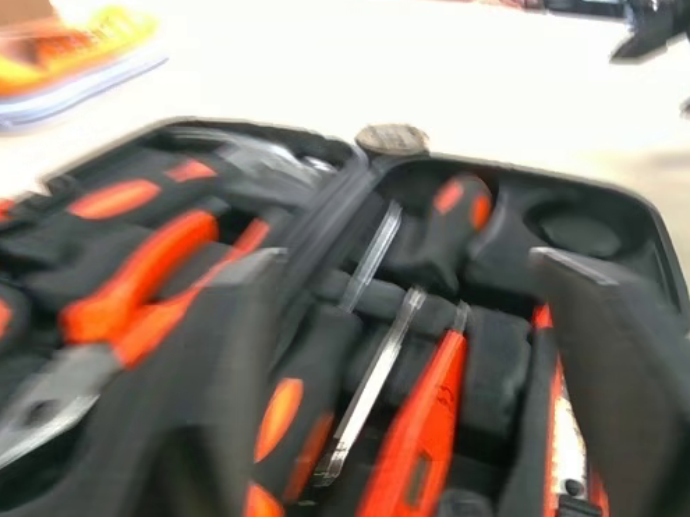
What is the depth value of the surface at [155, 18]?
It's roughly 52.1 centimeters from the lens.

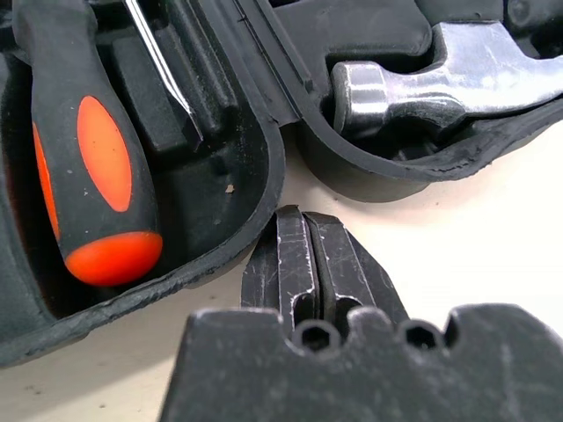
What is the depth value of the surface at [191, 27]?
It's roughly 11.3 centimeters from the lens.

